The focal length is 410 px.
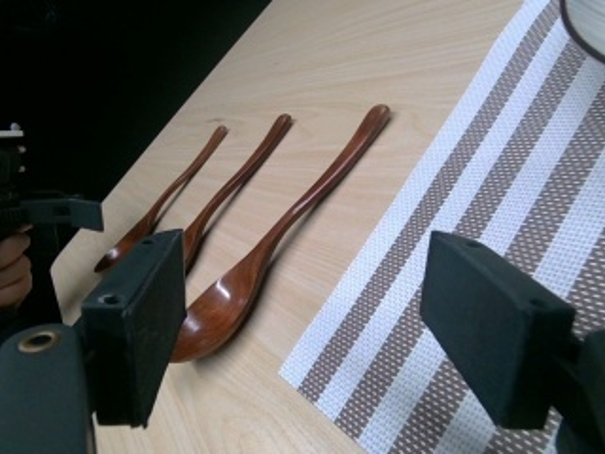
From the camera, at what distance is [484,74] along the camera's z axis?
0.699ft

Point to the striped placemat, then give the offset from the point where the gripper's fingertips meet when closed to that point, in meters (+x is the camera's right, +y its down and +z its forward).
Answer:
(545, 190), offset (0.087, -0.020, 0.041)

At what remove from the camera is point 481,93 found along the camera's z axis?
8.13 inches

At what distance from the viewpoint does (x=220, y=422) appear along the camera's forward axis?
178mm

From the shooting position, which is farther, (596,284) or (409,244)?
(409,244)

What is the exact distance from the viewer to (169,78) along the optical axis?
118.3 centimetres

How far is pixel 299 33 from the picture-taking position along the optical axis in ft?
1.502

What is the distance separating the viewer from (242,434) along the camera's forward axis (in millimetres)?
167

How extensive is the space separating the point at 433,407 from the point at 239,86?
1.415 feet

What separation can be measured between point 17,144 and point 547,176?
1.246ft

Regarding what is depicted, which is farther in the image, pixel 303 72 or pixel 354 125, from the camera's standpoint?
pixel 303 72

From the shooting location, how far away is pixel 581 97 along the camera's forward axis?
169 mm

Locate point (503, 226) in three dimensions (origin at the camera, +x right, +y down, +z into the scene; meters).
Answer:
(0.072, 0.000, 0.155)

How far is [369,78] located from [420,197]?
0.438 ft

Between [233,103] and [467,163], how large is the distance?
0.327 m

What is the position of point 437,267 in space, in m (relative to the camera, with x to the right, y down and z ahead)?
(0.027, 0.008, 0.087)

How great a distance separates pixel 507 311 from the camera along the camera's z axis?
62 millimetres

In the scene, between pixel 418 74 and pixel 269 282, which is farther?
pixel 418 74
